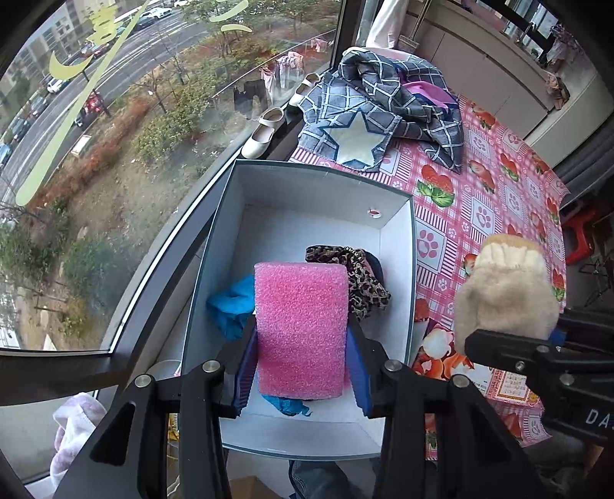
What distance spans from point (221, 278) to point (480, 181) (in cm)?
53.7

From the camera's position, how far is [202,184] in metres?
0.740

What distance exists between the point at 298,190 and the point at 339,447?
29.1 centimetres

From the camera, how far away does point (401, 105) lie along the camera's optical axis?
0.339 m

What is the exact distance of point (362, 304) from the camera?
0.723ft

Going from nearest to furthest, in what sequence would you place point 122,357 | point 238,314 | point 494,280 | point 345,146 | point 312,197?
point 494,280 → point 238,314 → point 312,197 → point 345,146 → point 122,357

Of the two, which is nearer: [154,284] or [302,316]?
[302,316]

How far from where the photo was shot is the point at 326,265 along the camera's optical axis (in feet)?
0.360

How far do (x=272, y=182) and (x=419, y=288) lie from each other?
9.74 inches

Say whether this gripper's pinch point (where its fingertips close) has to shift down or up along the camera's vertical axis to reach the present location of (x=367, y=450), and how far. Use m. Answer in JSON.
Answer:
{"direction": "down", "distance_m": 0.150}

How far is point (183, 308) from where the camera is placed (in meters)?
0.782

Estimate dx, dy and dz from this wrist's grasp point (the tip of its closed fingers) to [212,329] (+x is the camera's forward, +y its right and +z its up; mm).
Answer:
(101, -94, -37)

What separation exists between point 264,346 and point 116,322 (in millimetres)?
783

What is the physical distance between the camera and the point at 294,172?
0.244 metres

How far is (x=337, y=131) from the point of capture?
34.0cm

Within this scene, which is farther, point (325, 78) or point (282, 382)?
point (325, 78)

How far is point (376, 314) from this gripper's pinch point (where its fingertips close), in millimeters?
185

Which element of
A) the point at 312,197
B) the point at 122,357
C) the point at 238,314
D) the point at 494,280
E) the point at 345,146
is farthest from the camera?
the point at 122,357

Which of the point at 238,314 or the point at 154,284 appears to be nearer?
the point at 238,314

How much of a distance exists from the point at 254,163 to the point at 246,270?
13.3cm

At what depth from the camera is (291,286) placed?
10.3 cm

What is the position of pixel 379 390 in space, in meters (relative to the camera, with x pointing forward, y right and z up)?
(0.068, 0.027, -0.044)

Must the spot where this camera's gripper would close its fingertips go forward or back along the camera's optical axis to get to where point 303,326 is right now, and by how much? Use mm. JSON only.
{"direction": "back", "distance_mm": 27}

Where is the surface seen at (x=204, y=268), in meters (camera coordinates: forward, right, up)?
(0.197, -0.086, -0.006)

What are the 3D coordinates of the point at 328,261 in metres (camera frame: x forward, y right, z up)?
(0.240, 0.028, 0.000)

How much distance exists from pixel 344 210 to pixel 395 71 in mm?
314

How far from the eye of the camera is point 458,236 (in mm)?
340
